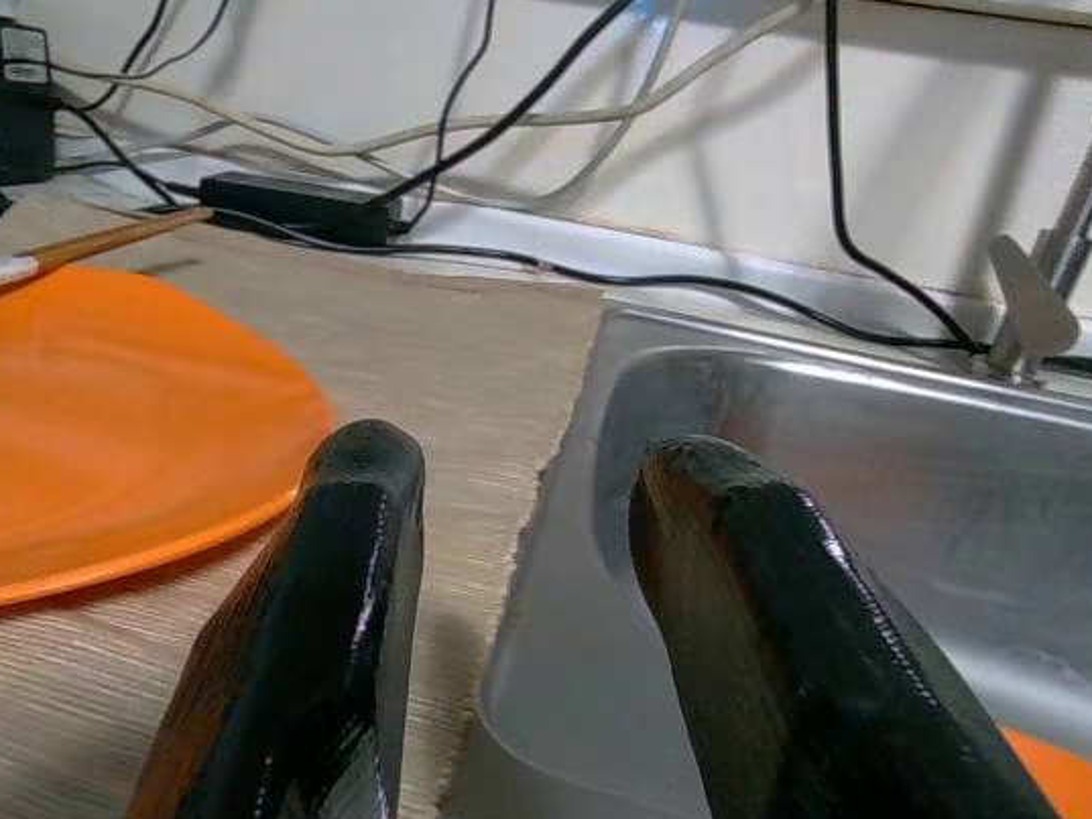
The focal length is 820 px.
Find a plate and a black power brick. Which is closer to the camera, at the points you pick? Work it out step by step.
Plate: pixel (82, 429), depth ≈ 23.1 cm
Black power brick: pixel (342, 216), depth ≈ 55.3 cm
Compare the depths: 23.1 < 55.3
Closer to the camera: plate
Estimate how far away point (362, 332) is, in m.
0.38
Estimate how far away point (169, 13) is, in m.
0.60
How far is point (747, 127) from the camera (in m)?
0.54
